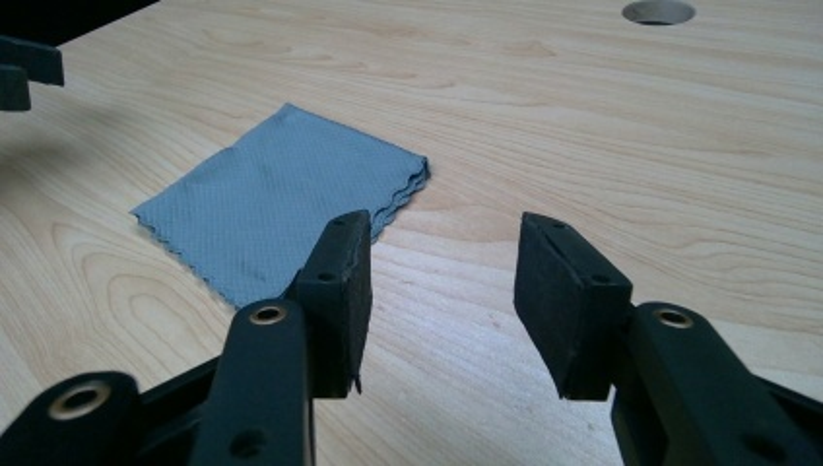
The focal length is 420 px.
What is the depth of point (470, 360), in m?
0.156
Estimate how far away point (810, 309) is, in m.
0.150
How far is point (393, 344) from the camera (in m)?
0.165
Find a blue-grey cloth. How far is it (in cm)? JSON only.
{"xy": [241, 216], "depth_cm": 22.2}
